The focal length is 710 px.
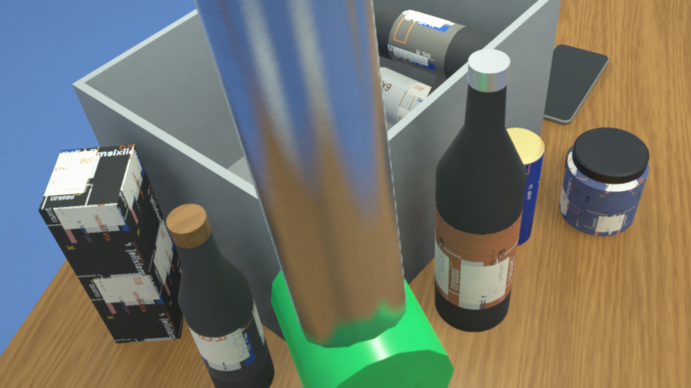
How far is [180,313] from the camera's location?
73.7 cm

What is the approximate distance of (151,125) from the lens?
0.626 metres

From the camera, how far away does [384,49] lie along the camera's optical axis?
799 mm

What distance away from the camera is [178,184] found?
0.651 metres

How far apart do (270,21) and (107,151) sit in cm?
40.5

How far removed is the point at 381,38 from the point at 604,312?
376 mm

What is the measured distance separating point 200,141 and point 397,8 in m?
0.277

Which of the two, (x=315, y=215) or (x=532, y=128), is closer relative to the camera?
(x=315, y=215)

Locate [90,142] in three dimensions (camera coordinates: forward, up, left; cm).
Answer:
(207.8, 15.1, 74.9)

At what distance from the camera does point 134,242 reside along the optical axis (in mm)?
618

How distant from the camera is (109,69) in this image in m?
0.697

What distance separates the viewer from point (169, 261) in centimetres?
71.0

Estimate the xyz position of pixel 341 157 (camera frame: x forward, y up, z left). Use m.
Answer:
(0.327, 0.017, 0.002)

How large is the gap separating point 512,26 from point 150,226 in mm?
395

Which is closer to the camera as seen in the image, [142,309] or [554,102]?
[142,309]

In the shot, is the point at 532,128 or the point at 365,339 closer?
the point at 365,339

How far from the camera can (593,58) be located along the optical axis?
3.230ft
